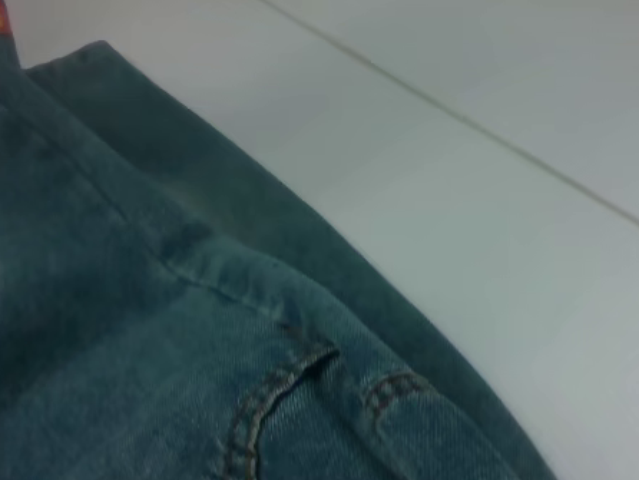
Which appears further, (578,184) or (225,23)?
(225,23)

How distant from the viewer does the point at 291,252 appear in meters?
0.406

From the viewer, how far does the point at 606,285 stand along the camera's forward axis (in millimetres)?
388

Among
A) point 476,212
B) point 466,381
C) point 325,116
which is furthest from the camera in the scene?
point 325,116

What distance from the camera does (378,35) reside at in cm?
56.9

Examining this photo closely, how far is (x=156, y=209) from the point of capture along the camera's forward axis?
0.402 m

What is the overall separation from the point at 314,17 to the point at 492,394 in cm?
33.4

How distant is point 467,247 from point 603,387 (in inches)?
3.90

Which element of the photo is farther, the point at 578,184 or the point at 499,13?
the point at 499,13

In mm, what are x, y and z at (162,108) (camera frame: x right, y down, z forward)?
(-90, -76, 512)

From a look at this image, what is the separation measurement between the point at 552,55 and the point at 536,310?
0.220 metres

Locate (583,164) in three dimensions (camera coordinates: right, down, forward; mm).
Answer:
(140, -40, 455)

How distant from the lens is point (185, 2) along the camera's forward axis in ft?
2.025

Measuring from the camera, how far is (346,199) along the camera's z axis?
1.463ft

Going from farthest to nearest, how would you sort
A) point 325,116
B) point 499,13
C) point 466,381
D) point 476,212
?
point 499,13 → point 325,116 → point 476,212 → point 466,381

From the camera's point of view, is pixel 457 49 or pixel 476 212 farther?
pixel 457 49

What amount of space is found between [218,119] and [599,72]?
9.02 inches

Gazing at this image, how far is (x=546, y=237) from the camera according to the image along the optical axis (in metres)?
0.415

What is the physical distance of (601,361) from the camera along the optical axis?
0.355 m

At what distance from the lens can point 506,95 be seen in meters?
0.508

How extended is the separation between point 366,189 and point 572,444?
0.584 ft

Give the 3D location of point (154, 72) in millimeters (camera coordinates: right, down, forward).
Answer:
(-101, -103, 551)

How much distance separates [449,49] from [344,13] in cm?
8.3
